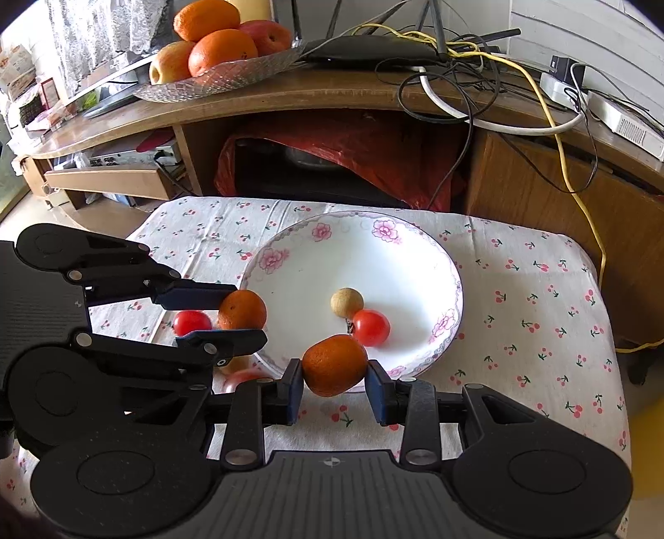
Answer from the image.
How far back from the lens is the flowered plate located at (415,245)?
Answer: 0.27m.
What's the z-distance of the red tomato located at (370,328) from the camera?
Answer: 0.22m.
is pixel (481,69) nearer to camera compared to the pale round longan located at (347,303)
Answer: No.
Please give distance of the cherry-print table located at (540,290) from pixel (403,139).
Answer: 0.28m.
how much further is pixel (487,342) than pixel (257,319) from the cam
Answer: 0.05m.
